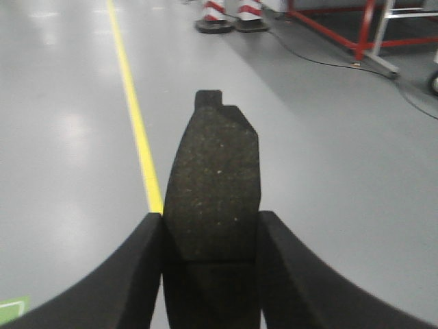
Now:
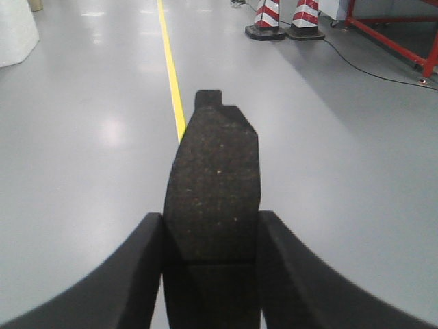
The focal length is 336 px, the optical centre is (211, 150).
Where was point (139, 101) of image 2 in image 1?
[93, 94]
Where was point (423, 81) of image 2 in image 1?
[357, 64]
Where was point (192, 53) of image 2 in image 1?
[144, 48]
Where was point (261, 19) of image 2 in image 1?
[209, 13]
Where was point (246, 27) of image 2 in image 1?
[196, 22]
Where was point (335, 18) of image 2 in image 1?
[277, 10]
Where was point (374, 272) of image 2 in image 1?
[308, 223]
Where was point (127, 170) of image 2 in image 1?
[85, 157]
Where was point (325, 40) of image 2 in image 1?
[269, 31]
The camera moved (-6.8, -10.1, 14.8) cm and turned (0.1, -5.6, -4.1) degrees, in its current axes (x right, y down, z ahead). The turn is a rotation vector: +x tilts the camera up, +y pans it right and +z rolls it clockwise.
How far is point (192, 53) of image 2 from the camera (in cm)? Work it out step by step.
In image 1: (144, 48)
Lens distortion: small
Without the rotation = (144, 48) rotated by (-0.1, 5.6, 4.1) degrees = (185, 47)
Parallax in x = 185 - 192 = -7 px, too small to triangulate
Estimated depth ≈ 299.2 cm
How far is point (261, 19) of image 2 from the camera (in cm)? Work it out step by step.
In image 1: (209, 13)
Lens distortion: small
Without the rotation = (209, 13) rotated by (-0.1, 5.6, 4.1) degrees = (252, 14)
Parallax in x = 252 - 261 = -9 px, too small to triangulate
Estimated depth ≈ 330.3 cm
